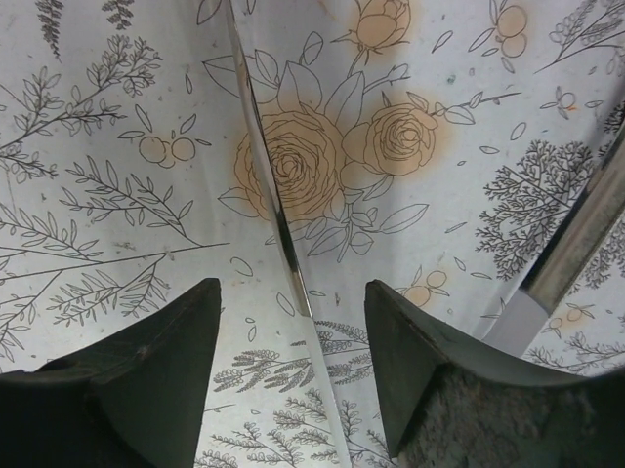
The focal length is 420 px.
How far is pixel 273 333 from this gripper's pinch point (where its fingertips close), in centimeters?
3.8

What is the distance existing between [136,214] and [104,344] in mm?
75

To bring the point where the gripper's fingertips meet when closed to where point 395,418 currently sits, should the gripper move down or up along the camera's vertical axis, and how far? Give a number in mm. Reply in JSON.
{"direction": "down", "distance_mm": 26}

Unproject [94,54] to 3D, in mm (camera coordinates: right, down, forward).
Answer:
(-69, -57, 131)

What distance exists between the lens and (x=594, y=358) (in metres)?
0.207

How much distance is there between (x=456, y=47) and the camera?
0.145 m

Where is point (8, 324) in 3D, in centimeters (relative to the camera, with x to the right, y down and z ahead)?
(-12.1, 3.6, 16.0)

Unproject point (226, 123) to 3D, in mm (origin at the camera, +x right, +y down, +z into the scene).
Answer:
(-30, -38, 144)

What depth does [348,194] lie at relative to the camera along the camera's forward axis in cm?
15.9

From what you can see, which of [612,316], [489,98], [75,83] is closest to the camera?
[75,83]

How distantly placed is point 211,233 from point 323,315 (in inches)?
2.30

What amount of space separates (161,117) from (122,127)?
1.4cm

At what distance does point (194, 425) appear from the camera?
110 millimetres

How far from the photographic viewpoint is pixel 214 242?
0.522 ft

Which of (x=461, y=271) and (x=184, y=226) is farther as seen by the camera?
(x=461, y=271)

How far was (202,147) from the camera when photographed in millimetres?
146

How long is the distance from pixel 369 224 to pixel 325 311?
0.136 feet

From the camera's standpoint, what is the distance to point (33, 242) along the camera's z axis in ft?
0.491

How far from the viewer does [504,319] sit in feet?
0.626

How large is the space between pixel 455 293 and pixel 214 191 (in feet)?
0.358

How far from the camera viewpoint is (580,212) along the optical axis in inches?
6.57

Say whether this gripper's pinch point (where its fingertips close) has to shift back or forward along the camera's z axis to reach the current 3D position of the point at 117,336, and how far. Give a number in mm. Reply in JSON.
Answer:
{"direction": "back", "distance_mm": 58}

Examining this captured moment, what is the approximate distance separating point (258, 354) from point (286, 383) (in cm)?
2.1

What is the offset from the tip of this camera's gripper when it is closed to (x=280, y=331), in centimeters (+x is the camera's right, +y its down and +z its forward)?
(-0.6, 2.1, 2.9)

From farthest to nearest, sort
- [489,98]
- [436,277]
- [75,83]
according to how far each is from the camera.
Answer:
[436,277] > [489,98] > [75,83]

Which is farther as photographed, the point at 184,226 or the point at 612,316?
the point at 612,316

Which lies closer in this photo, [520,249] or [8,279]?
[8,279]
